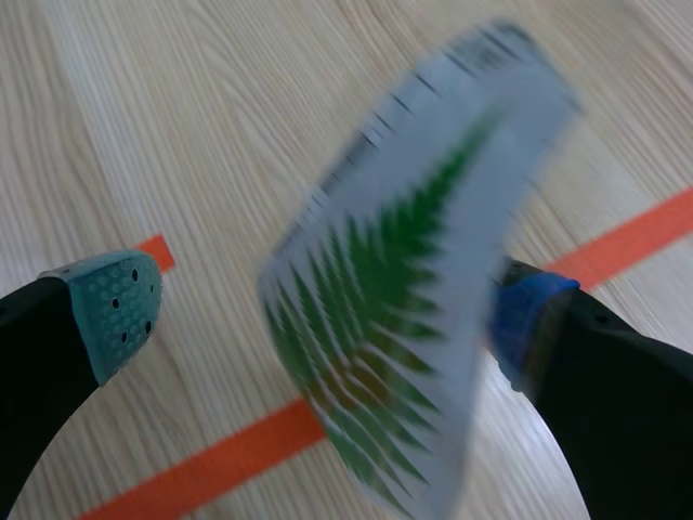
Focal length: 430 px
The camera depth at pixel (65,190) is 9 inches.
The camera sees pixel (324,491) at a depth of 7 inches.
Measured from the camera, the farther of pixel (227,83) and pixel (74,347) is pixel (227,83).
A string stretched from pixel (74,347) to pixel (86,160) would measure 7 inches.
Pixel (610,377) has a depth from the camera of 3 inches.
